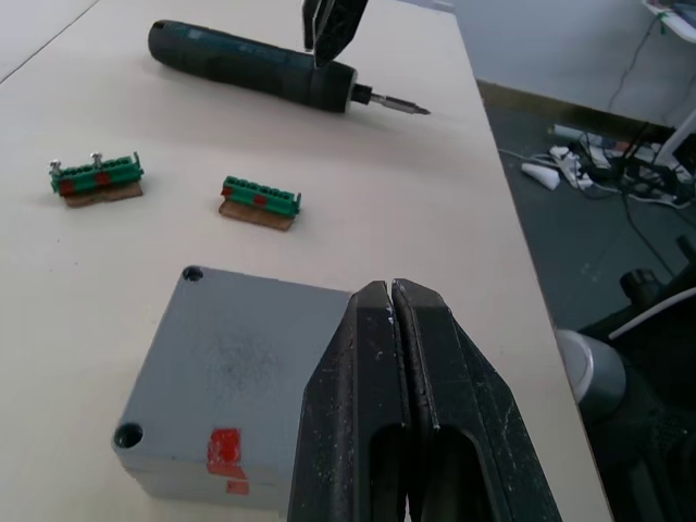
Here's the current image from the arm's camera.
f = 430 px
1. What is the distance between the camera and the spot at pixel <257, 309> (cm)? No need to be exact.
The distance between the lens and the spot at pixel <257, 309> is 16 cm.
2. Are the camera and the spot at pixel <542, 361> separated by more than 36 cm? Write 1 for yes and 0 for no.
0
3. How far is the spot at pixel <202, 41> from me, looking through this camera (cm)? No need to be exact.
The spot at pixel <202, 41> sits 34 cm from the camera.
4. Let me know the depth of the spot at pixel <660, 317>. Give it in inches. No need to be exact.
The spot at pixel <660, 317> appears at a camera distance of 14 in.
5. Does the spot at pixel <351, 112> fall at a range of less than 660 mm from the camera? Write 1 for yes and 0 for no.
1
